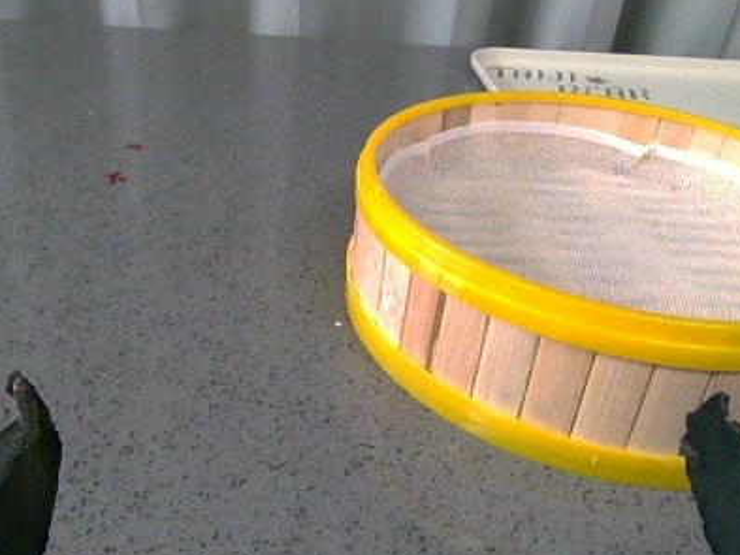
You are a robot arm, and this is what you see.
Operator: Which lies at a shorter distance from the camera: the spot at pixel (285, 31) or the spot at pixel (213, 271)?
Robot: Closer: the spot at pixel (213, 271)
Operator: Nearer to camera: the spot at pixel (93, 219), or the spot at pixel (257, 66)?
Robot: Closer: the spot at pixel (93, 219)
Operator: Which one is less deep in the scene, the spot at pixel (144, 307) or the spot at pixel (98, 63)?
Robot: The closer one is the spot at pixel (144, 307).
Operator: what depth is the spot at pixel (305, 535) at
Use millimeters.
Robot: 233 mm or so.
